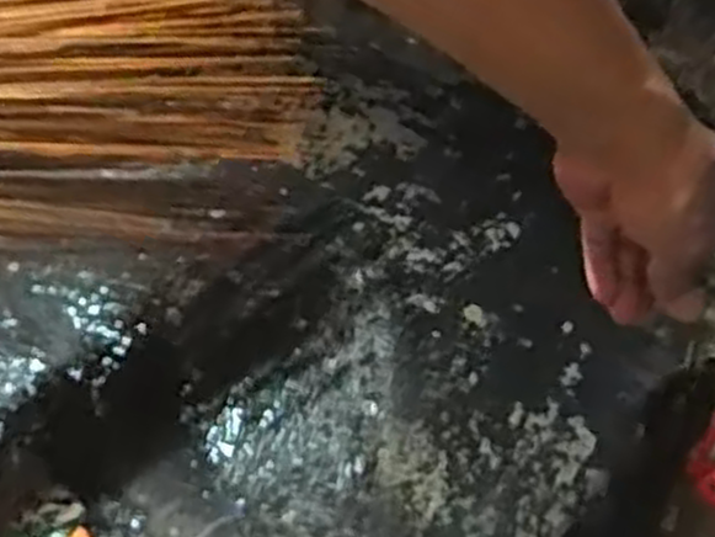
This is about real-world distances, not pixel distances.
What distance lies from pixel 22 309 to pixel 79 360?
5.3 centimetres

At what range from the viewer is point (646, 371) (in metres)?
0.645

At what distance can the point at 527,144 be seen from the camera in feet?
2.360

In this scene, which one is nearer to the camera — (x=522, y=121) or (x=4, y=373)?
(x=4, y=373)

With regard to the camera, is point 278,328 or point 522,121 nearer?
point 278,328

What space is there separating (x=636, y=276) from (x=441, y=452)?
0.542 feet

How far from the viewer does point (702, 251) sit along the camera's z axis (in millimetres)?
483

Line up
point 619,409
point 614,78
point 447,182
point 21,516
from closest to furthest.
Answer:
point 614,78, point 21,516, point 619,409, point 447,182

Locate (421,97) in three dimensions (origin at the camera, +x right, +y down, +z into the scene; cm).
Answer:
(4.8, -12.7, 73.4)

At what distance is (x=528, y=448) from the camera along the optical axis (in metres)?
0.614

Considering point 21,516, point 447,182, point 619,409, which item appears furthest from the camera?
point 447,182

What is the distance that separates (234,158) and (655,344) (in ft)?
1.029

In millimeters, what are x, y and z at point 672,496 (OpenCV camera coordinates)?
(193, 140, 604)

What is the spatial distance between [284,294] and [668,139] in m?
0.305

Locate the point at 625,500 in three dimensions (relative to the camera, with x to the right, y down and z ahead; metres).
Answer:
(0.168, 0.145, 0.617)

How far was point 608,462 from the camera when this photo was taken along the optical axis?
0.620 m

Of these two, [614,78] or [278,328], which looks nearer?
[614,78]

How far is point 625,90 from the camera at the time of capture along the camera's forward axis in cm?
39.1

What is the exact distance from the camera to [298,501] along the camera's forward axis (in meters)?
0.592

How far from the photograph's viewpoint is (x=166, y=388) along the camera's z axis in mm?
619

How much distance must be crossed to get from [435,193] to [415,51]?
127mm

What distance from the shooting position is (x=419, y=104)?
732 mm

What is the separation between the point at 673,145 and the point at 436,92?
1.108 feet
